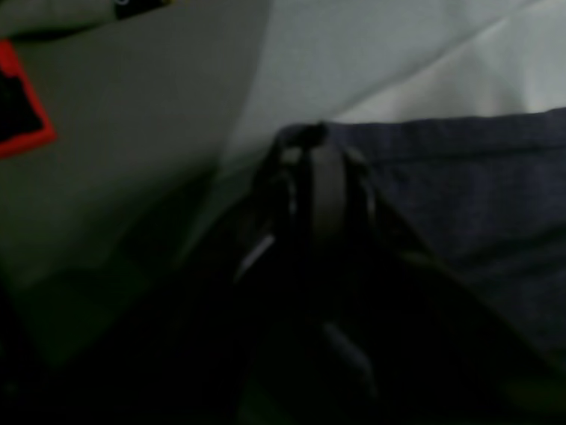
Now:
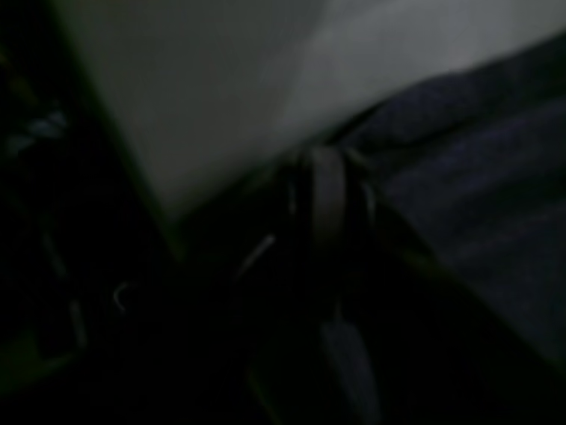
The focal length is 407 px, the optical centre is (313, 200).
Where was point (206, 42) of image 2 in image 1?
[106, 201]
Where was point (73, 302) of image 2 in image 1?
[11, 388]
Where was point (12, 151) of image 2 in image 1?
out of view
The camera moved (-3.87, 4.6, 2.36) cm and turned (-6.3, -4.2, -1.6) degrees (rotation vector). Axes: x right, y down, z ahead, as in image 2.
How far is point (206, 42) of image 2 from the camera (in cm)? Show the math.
Match in image 1: (106, 201)
Lens distortion: small
With the camera's turn undone = (106, 201) rotated by (6.3, 4.2, 1.6) degrees = (142, 152)
Disparity in y = 152 - 42 = 110 px
Pixels from centre = 152 - 200 = -48 px
Depth = (focal length · move down - pixels from centre · move ahead) / disparity = (407 · 4.6 - (-48) · 2.36) / 110 = (1872.2 - (-113.28)) / 110 = 1985.48 / 110 = 18.0 cm
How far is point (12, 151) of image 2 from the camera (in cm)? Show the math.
Match in image 1: out of view, so can't triangulate
Depth by eye ≈ 75.4 cm
